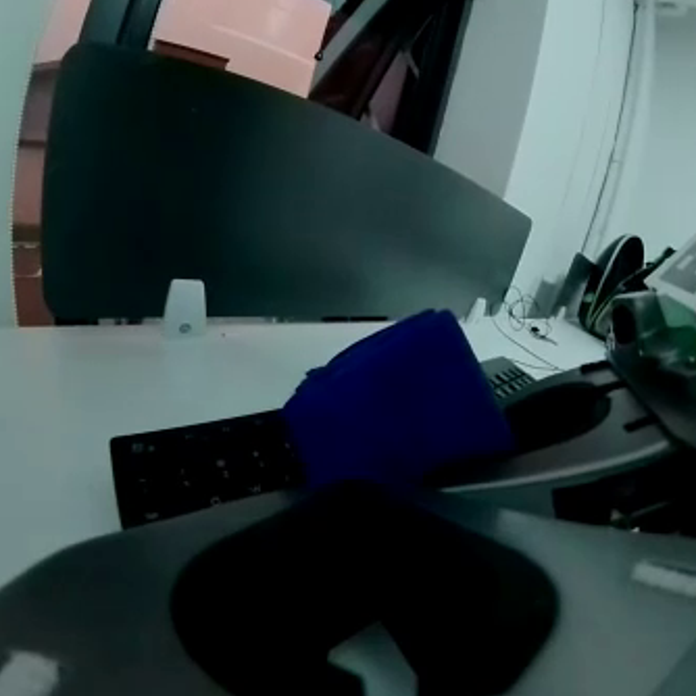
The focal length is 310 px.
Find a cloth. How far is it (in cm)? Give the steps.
Pixel: (403, 399)
Edges: (297, 459), (485, 373)
Apparent size = √((485 − 297)² + (459 − 373)²) = 207 px
True size ≈ 9.2 cm
Depth = focal length × true size / apparent size = 310 × 9.2 / 207 = 13.8 cm
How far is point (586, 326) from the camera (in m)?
1.041
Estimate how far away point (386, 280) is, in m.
0.445
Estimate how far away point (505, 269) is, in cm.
64.2
